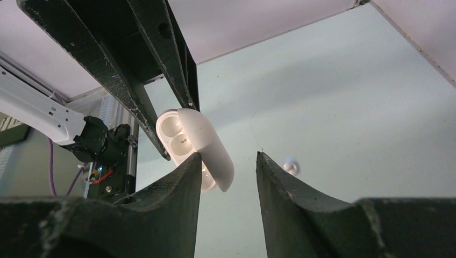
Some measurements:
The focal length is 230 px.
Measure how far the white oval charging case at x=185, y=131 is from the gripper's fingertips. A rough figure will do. That's about 32 millimeters.
